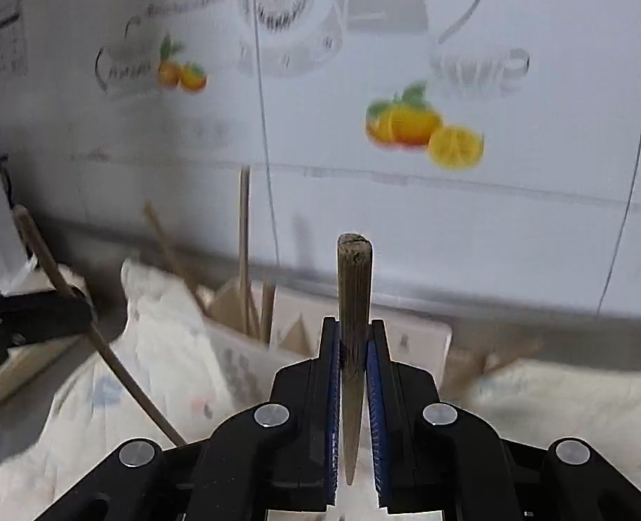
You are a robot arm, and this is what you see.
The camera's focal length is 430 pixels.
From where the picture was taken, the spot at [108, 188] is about 52.2 centimeters away.
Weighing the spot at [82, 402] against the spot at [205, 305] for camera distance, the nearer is the spot at [205, 305].
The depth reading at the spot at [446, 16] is 27.8 centimeters.
